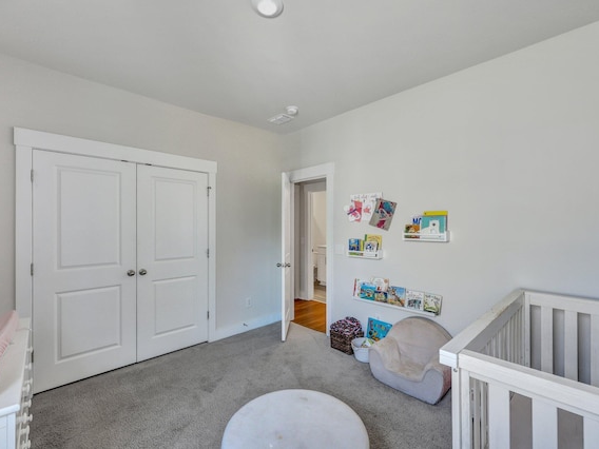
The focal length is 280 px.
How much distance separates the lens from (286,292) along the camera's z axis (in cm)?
349

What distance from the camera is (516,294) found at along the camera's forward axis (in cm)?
195

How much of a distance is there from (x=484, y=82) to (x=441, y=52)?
46 cm

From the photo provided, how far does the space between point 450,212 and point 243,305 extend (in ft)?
8.46

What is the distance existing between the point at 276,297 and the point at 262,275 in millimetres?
439

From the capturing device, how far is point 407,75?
2421 millimetres

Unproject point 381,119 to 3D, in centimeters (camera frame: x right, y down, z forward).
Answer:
(84, -108, 292)

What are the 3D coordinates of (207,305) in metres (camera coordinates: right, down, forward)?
(-1.06, 0.92, 3.25)

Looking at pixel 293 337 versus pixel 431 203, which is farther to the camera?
pixel 293 337

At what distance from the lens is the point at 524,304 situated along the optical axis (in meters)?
1.98

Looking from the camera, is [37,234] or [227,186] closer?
[37,234]

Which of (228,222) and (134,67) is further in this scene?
(228,222)

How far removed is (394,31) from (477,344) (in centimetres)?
190

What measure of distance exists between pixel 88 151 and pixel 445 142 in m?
3.10

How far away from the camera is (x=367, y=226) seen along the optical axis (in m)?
3.03

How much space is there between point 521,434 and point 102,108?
3.74 metres

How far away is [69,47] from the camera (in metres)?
2.03

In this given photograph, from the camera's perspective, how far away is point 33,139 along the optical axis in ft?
7.28

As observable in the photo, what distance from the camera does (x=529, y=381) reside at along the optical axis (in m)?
0.96

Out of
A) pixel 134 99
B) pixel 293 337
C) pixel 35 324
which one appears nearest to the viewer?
pixel 35 324

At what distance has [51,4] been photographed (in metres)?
1.64

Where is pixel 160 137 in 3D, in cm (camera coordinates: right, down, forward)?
(-143, -89, 291)

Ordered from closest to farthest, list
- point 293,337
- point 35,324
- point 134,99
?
point 35,324 < point 134,99 < point 293,337
